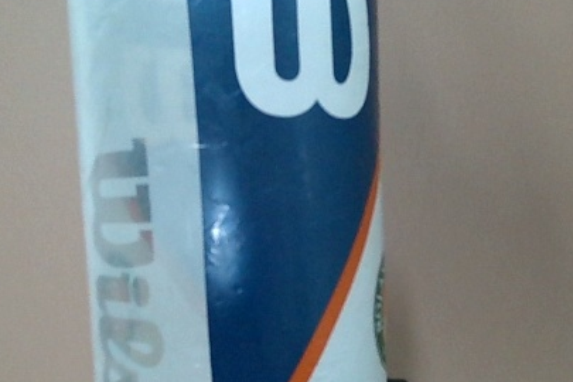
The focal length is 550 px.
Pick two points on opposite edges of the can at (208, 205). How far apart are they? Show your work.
Actual span ~ 6.4 cm
Opposite edges: (84, 208), (380, 201)
Apparent span = sqrt((380 - 84)**2 + (208 - 201)**2) = 296 px
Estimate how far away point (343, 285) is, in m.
0.114
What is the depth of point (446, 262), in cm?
33.0
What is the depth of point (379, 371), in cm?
12.5
